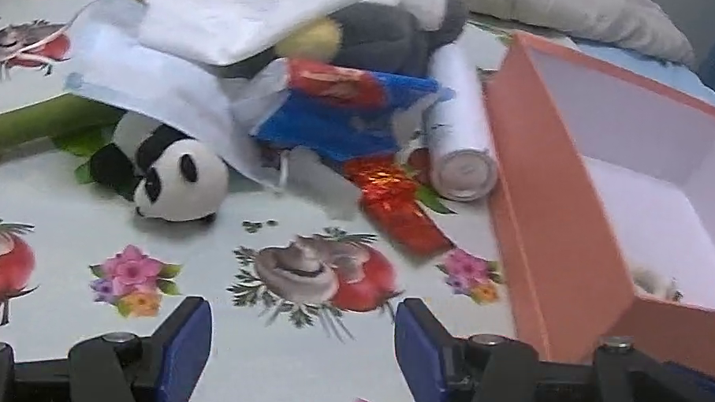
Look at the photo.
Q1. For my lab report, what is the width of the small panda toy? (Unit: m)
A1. about 0.061 meters

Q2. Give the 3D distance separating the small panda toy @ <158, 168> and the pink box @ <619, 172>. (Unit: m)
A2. about 0.514 meters

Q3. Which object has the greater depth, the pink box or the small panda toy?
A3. the pink box

